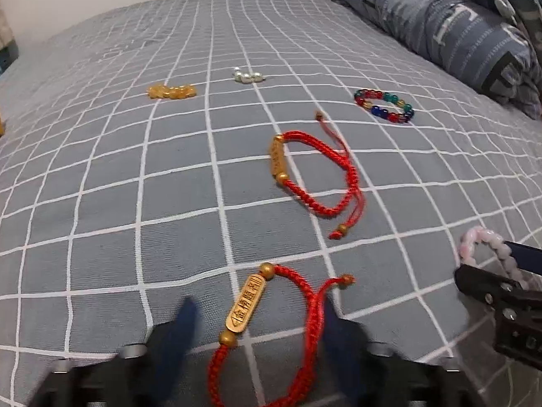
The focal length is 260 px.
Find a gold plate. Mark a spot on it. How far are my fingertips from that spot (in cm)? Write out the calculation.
Where the fingertips would meet: pixel (255, 307), depth ≈ 13.1 cm
Gold plate: pixel (240, 314), depth ≈ 10.7 cm
Forward = object depth - fingertip depth = 10.7 - 13.1 = -2.4 cm
Right of the fingertips ≈ -0.6 cm
Down from the fingertips ≈ -0.3 cm
Total distance = √(forward² + right² + down²) = √((-2.4)² + (-0.6)² + (-0.3)²) = 2.5 cm
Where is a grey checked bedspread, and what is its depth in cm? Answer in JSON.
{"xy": [124, 203], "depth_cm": 14.4}
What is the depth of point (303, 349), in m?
0.103
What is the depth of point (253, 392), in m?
0.094
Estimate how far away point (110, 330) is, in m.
0.105
